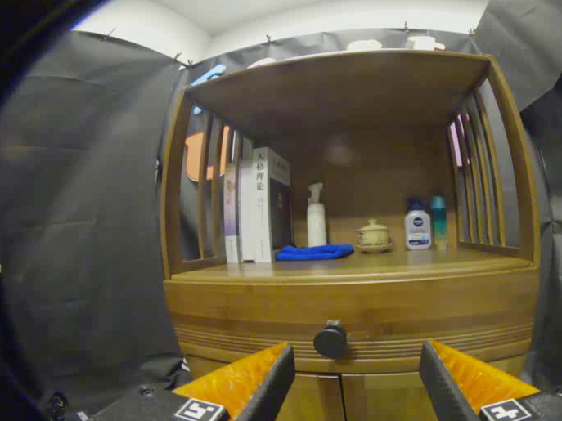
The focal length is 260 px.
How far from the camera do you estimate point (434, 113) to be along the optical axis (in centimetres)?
50.3

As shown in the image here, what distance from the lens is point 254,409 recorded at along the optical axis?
7.3 cm

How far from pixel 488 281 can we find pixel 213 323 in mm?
373

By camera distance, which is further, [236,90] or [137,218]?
[137,218]

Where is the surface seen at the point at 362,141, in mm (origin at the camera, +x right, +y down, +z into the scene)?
(203, -213, 653)

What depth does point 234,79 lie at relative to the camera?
16.58 inches

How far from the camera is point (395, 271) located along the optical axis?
0.289m

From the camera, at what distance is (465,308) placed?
227mm

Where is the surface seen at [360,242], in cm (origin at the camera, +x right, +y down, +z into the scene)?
(17.5, 8.1, 56.3)

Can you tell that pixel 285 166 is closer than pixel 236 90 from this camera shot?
No

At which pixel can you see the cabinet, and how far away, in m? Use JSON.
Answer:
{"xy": [349, 304], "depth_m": 0.278}

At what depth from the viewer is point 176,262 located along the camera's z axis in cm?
40.9

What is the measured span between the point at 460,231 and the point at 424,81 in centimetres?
40.5

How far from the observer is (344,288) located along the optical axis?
0.282 meters

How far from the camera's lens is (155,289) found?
1.149 metres

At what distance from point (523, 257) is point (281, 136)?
0.659 meters

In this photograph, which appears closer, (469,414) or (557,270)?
(469,414)

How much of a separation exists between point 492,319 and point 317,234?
444 mm
